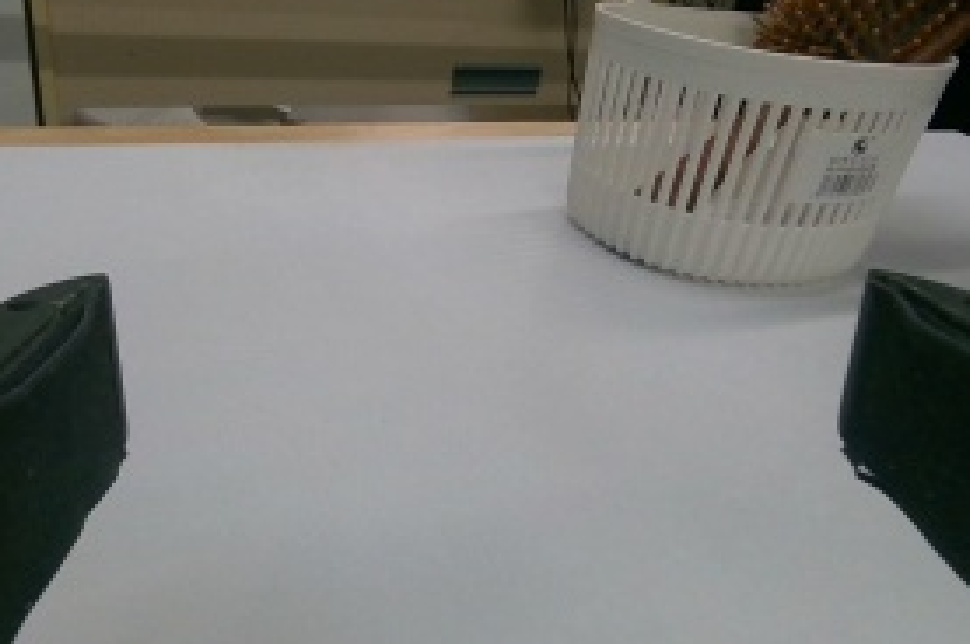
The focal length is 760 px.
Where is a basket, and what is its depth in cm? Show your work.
Location: (747, 141)
Endpoints: (598, 30), (897, 175)
Span in the image = sqrt((897 - 598)^2 + (175 - 30)^2) = 332 px
Real span ≈ 14.1 cm
Distance = focal length * real span / span in the image = 760 * 14.1 / 332 = 32.3 cm
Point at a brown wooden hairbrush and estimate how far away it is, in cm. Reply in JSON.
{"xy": [887, 5], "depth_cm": 33.6}
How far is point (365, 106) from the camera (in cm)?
156.5
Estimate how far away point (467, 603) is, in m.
0.175
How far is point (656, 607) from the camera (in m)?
0.179
